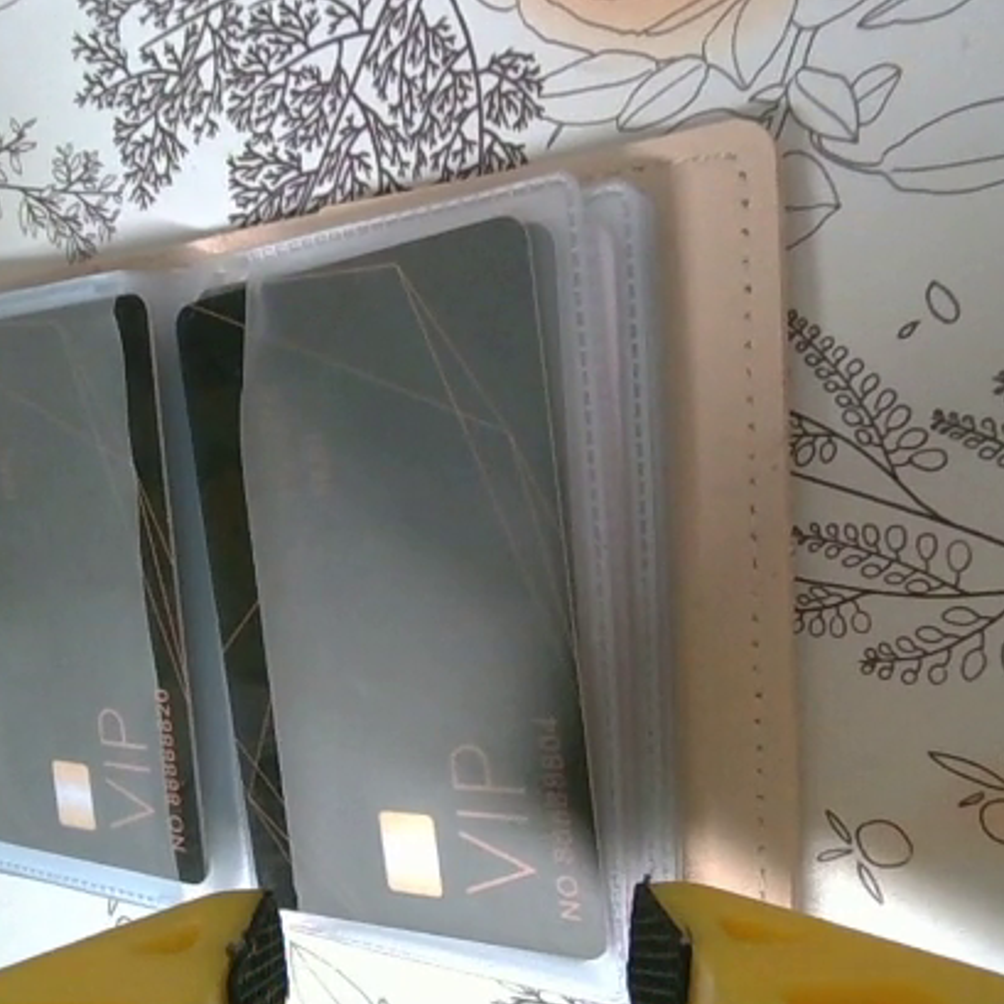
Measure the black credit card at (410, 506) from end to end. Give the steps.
Physical span ≈ 8.6 cm
Endpoints: (390, 250), (445, 933)
Span in pixels = √((445 − 390)² + (933 − 250)²) = 685 px
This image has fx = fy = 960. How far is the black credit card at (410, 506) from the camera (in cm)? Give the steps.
Distance from the camera = focal length × physical span / span in pixels = 960 × 8.6 / 685 = 12.1 cm
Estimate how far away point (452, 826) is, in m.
0.121
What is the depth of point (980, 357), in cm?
9.6
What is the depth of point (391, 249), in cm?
11.4
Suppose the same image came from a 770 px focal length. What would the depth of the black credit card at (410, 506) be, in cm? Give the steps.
Distance from the camera = focal length × physical span / span in pixels = 770 × 8.6 / 685 = 9.7 cm
